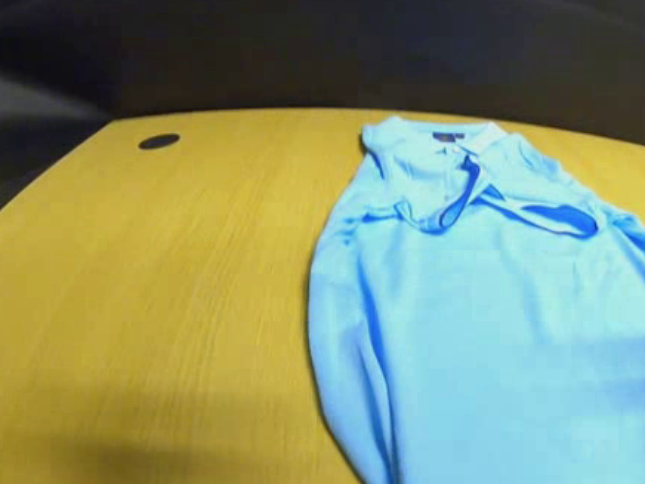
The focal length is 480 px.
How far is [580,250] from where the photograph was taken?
332 millimetres

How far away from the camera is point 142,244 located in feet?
1.174

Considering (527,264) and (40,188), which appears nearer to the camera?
(527,264)

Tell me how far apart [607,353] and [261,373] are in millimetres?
202

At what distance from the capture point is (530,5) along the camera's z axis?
0.504 m

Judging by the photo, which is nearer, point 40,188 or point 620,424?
point 620,424

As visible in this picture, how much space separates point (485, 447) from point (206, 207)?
12.34 inches

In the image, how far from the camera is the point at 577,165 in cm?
51.5

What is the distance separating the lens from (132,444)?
7.86 inches

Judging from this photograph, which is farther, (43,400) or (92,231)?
(92,231)

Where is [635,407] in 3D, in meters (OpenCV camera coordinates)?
(0.167, 0.096, 0.198)

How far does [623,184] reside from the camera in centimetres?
47.7

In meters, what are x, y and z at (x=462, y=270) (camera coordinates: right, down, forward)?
(0.095, 0.020, 0.311)

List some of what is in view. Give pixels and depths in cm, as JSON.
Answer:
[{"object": "soft light-blue shirt", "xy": [503, 392], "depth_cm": 21.5}, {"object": "round-edged wood-grain table", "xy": [104, 363], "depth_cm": 24.8}]

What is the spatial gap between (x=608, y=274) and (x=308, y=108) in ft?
1.601

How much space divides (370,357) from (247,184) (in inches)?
10.23

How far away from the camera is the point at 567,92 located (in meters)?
0.588

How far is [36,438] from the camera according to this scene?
7.90 inches
